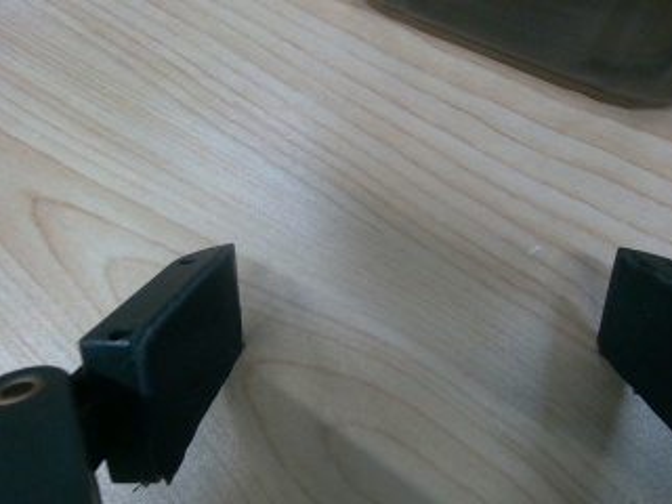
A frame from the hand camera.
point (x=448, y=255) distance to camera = 10.9 cm
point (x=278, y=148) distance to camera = 12.8 cm
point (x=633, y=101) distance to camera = 12.7 cm
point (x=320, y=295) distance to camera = 10.7 cm
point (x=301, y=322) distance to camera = 10.4 cm
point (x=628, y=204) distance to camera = 11.1 cm
